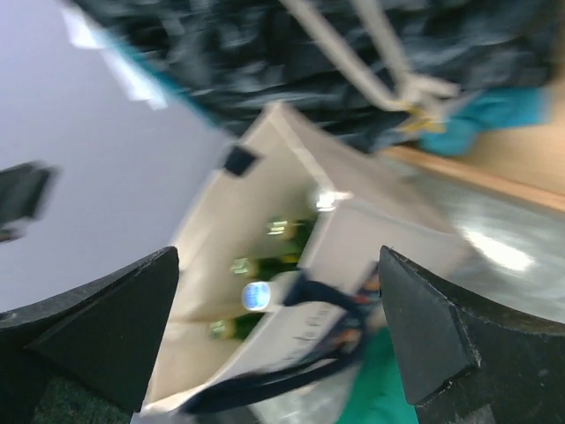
is the spot at <493, 108> further away than 660 mm from cam
Reply YES or NO.
=> NO
is the bag at <216, 238> further away than 500 mm from cam
Reply YES or NO.
=> NO
is the spot at <366, 219> further away than 500 mm from cam
Reply YES or NO.
=> NO
